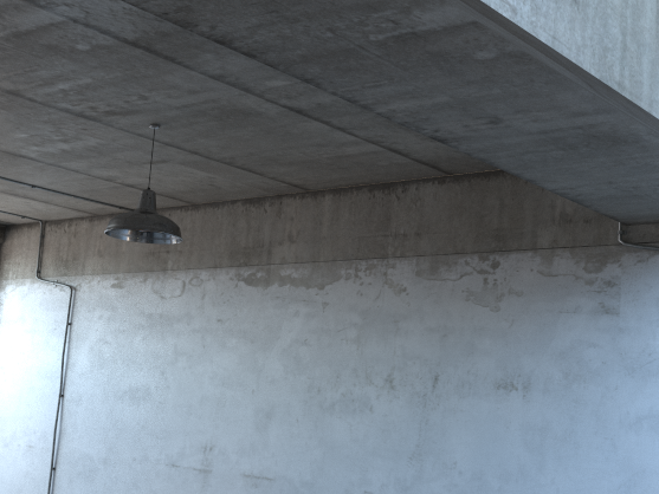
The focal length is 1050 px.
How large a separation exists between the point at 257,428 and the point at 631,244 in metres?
3.50

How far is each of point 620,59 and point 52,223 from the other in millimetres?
7809

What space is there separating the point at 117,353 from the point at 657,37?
663 centimetres

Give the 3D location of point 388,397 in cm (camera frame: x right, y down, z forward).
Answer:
(44, 112, 774)

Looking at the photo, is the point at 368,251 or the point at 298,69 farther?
the point at 368,251

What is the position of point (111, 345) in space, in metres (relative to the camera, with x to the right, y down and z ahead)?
(-2.04, 0.93, 9.95)

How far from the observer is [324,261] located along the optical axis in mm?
8390

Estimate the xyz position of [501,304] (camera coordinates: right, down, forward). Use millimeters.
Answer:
(1196, 400, 7250)

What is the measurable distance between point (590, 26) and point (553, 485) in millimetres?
3653

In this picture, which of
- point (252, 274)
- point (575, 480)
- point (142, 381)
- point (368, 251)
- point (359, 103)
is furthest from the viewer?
point (142, 381)

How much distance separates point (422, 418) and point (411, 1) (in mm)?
4530

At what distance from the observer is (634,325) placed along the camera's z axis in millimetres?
6571

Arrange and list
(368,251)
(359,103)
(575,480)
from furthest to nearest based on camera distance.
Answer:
(368,251) → (575,480) → (359,103)

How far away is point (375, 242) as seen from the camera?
26.5 ft

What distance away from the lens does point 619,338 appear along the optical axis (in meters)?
6.62

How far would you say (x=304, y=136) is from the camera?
7007mm

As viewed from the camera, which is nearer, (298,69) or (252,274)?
(298,69)

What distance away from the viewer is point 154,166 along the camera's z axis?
26.9ft

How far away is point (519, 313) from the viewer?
7.14 metres

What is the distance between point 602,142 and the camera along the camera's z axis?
4914mm

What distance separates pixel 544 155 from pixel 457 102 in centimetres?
91

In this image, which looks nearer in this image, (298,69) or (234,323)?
(298,69)

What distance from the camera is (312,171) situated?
7975mm
